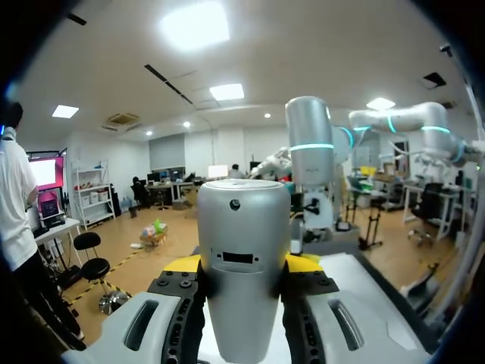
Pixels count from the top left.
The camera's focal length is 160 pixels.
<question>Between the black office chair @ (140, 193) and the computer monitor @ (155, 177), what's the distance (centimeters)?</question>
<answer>about 80.2 centimetres</answer>
